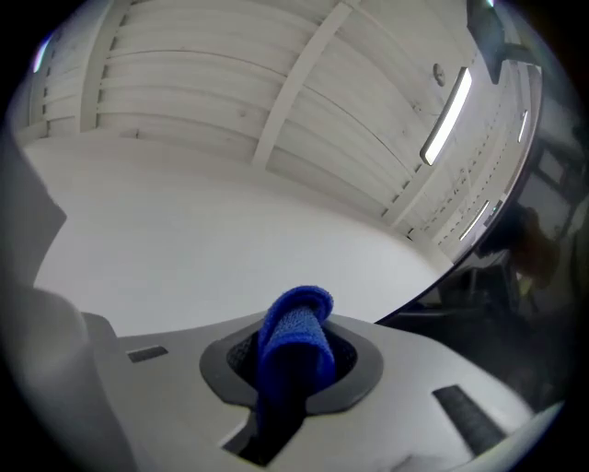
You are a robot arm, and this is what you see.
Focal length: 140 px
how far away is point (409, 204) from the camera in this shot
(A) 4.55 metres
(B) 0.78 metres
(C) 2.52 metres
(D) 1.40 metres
(D)
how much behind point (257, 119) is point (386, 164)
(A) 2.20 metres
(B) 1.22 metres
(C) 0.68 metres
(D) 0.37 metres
(D)
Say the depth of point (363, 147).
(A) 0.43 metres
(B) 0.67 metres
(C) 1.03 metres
(C)
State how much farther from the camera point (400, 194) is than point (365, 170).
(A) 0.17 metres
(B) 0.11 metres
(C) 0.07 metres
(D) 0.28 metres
(D)
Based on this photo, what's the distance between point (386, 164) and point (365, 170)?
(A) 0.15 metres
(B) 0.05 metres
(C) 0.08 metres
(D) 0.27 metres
(D)
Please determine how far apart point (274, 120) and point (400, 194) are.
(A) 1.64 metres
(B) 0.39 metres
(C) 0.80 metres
(A)
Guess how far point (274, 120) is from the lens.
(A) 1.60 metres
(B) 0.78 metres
(B)
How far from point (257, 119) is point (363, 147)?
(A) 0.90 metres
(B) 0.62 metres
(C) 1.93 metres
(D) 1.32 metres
(A)
